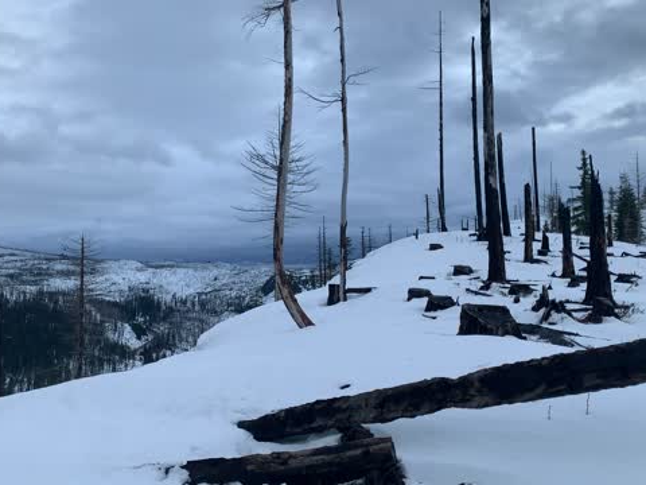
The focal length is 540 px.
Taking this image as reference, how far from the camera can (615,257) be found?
26.8m

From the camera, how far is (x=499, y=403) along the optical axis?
15.9ft

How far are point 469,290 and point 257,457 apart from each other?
12.6m

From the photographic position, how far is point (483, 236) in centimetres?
3311

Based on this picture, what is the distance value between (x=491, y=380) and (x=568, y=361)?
66 centimetres

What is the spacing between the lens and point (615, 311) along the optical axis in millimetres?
12472

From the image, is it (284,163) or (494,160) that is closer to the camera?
(284,163)

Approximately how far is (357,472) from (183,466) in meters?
1.71

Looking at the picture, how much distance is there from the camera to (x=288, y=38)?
42.9 feet

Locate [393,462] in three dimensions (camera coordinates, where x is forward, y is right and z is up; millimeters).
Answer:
(4667, 608, -1889)

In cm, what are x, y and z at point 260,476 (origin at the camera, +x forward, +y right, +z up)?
(484, -55, -207)

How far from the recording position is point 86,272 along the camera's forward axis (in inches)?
1149

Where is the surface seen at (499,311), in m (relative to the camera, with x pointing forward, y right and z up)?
(10.05, 3.28, -1.28)

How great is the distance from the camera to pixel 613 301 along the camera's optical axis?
1282 centimetres

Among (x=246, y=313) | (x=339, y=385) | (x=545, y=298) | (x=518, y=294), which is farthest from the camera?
(x=246, y=313)

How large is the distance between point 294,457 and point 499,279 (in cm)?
1330

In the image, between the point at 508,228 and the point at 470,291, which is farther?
the point at 508,228

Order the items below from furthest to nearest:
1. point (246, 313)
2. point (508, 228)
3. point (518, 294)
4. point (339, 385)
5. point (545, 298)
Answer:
1. point (508, 228)
2. point (246, 313)
3. point (518, 294)
4. point (545, 298)
5. point (339, 385)

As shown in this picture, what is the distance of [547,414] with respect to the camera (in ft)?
17.7

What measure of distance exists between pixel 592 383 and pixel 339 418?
2.29 m

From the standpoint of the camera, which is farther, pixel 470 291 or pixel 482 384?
pixel 470 291

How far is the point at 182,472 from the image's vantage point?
16.8 ft

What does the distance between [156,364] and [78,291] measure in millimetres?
20992
